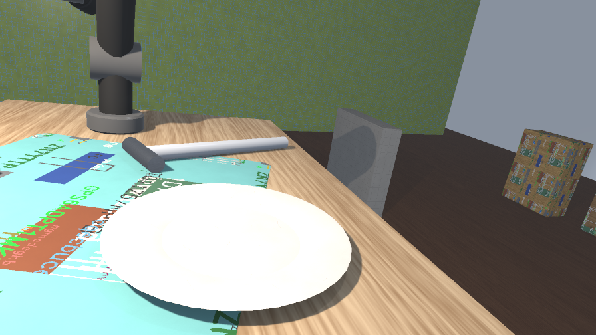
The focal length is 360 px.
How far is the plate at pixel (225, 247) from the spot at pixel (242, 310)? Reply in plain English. ~10.5 centimeters
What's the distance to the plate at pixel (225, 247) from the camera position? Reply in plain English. About 36.9 centimeters.
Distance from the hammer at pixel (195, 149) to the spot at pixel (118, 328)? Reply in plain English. Around 39.8 centimeters, point to point.
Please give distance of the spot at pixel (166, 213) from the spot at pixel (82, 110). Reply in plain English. It comes to 59.1 centimeters.
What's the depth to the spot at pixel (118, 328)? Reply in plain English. Its depth is about 25.7 centimeters.
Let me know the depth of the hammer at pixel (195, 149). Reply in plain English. The hammer at pixel (195, 149) sits about 62.3 centimeters away.
